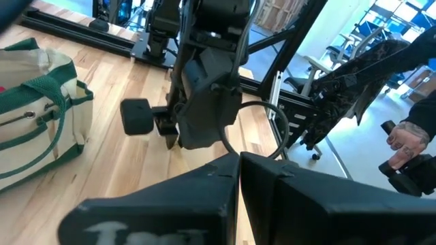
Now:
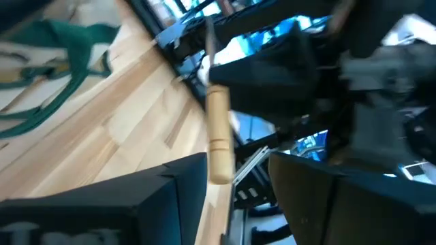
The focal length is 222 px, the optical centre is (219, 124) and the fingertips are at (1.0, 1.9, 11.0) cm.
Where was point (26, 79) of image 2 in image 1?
[40, 126]
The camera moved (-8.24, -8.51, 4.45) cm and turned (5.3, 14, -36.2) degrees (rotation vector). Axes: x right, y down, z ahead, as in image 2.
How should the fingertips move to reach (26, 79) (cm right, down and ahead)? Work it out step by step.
In image 1: (40, 126)
Lens distortion: small
With the camera's turn undone = (40, 126) rotated by (-5.3, -14, 36.2) degrees = (-25, -3)
Disparity in y = -3 − 79 = -82 px
Pixels from centre = -3 − 124 = -127 px
Depth = (focal length × move down − pixels from centre × move ahead) ÷ disparity = (222 × (-8.51) − (-127) × 4.45) ÷ (-82) = (-1889.22 − (-565.15)) ÷ (-82) = -1324.07 ÷ (-82) = 16.1 cm
Right of the camera ≈ -14.2 cm
Down from the camera ≈ -3.4 cm
From the fingertips = (right, down, depth) − fingertips = (-14.2, -3.4, 16.1) − (1.0, 1.9, 11.0) = (-15.2, -5.3, 5.1) cm
Is that point where the fingertips would close? no
